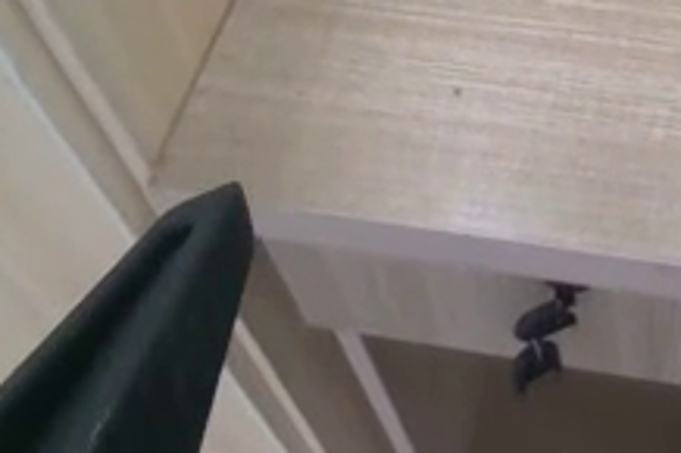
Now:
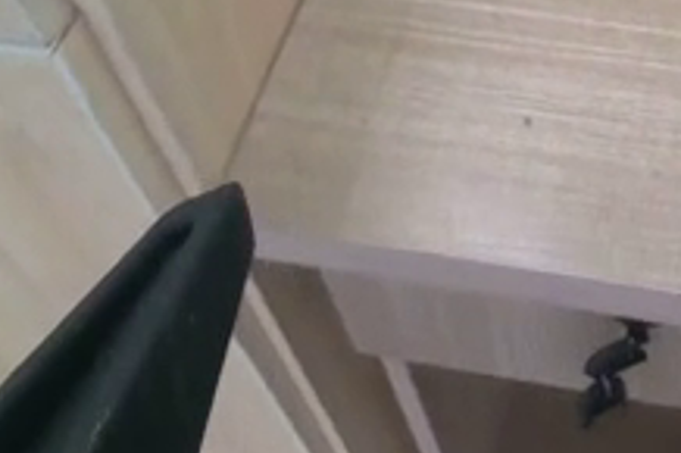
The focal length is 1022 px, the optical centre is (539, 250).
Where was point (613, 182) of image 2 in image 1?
[538, 149]
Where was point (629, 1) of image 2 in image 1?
out of view
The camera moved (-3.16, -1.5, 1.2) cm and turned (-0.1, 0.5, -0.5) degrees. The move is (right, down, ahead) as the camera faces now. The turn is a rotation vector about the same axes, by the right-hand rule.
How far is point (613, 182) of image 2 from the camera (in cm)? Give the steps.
Same point in image 1: (538, 149)
Lens distortion: small
With the camera's turn undone = (538, 149) rotated by (0.1, -0.5, 0.5) degrees = (530, 147)
Parallax in x = 530 - 613 = -83 px
Pixels from centre = 530 - 539 = -9 px
Depth = (focal length * move right - pixels from centre * move ahead) / parallax = (1022 * (-3.16) - (-9) * 1.2) / (-83) = (-3229.52 - (-10.8)) / (-83) = -3218.72 / (-83) = 38.8 cm
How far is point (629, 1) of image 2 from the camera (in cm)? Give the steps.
Same point in image 1: out of view, so can't triangulate
Depth by eye ~ 43.6 cm
